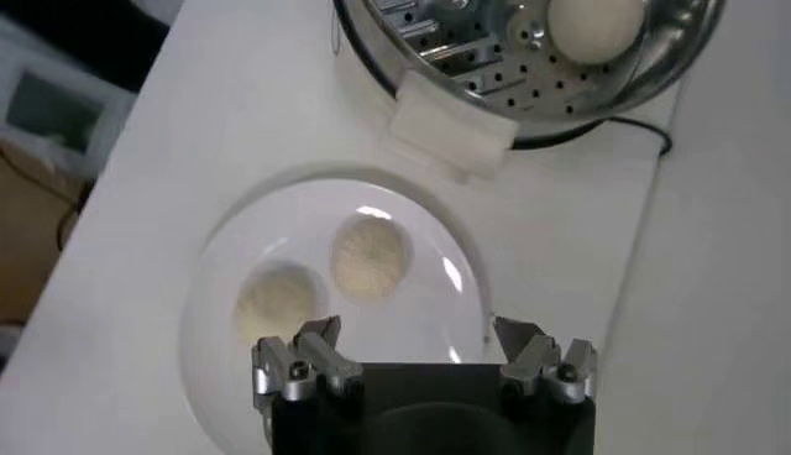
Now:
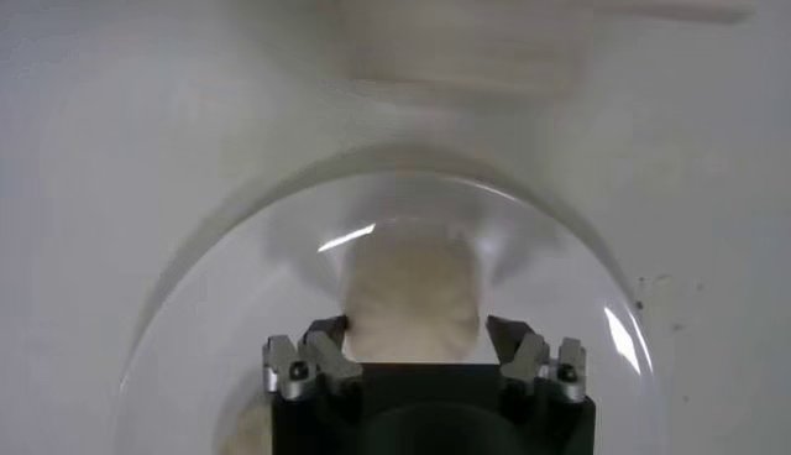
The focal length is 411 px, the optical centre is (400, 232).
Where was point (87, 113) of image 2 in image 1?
[236, 99]
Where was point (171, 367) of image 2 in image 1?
[231, 242]
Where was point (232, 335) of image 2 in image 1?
[267, 240]
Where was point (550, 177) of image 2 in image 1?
[466, 226]
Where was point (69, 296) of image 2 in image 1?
[190, 188]
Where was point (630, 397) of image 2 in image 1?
[464, 361]
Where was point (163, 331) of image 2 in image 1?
[236, 223]
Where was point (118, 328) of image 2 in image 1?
[207, 214]
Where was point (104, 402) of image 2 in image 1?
[184, 249]
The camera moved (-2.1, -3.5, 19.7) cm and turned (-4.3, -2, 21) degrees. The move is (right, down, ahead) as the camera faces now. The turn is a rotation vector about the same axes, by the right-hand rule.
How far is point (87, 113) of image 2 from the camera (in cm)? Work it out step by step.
Same point in image 1: (236, 99)
Lens distortion: small
Without the rotation = (236, 99) rotated by (4.3, 2, -21) degrees = (206, 133)
Disparity in x = 206 − 87 = 119 px
Pixels from centre = 206 − 400 = -194 px
Depth = (focal length × move right − pixels from centre × move ahead) ÷ disparity = (411 × (-2.1) − (-194) × 19.7) ÷ 119 = (-863.1 − (-3821.8)) ÷ 119 = 2958.7 ÷ 119 = 24.9 cm
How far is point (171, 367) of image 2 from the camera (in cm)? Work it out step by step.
Same point in image 1: (231, 242)
Lens distortion: small
Without the rotation = (231, 242) rotated by (4.3, 2, -21) degrees = (257, 268)
Disparity in y = 268 − 367 = -99 px
Pixels from centre = 268 − 232 = 36 px
Depth = (focal length × move down − pixels from centre × move ahead) ÷ disparity = (411 × (-3.5) − 36 × 19.7) ÷ (-99) = (-1438.5 − 709.2) ÷ (-99) = -2147.7 ÷ (-99) = 21.7 cm
